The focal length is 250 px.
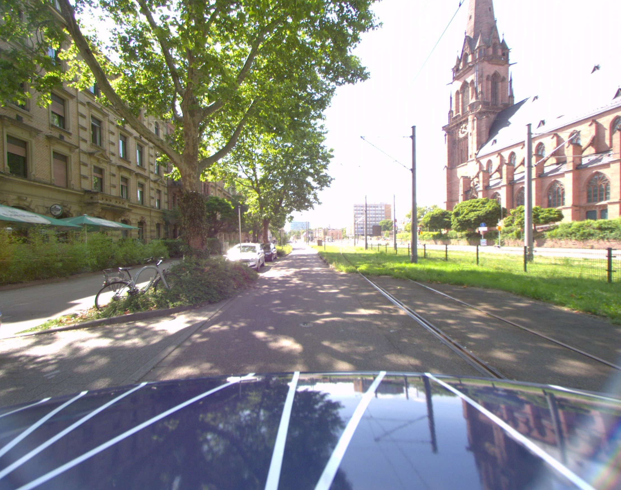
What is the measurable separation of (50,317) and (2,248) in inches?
201

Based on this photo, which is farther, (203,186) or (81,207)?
(203,186)

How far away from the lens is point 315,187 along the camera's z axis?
2525cm

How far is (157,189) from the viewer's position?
27.0 metres

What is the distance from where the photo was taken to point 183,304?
575cm

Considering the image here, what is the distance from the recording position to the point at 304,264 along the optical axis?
17602mm

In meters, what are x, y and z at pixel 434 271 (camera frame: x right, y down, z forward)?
(5.54, 1.18, 11.76)

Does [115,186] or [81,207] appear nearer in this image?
[81,207]

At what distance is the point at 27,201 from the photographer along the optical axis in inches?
533

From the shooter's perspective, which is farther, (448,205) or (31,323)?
(448,205)

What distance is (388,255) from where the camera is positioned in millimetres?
22898

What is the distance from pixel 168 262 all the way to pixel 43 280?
29.1ft

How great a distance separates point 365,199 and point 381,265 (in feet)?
67.1

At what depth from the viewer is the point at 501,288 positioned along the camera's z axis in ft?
24.9

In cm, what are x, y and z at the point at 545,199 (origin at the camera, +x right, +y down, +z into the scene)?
(4047, -776, 4622)

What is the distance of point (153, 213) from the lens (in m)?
25.9

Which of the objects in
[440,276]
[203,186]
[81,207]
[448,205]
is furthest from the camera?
[448,205]

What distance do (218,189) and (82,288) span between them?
4152 cm

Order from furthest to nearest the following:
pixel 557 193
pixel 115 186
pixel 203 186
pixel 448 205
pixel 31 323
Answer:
pixel 448 205 → pixel 557 193 → pixel 203 186 → pixel 115 186 → pixel 31 323

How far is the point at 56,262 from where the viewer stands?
935cm

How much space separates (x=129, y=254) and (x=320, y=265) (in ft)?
36.6

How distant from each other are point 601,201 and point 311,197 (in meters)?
44.1

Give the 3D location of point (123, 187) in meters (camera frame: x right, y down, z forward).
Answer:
(-17.11, -5.25, 22.29)
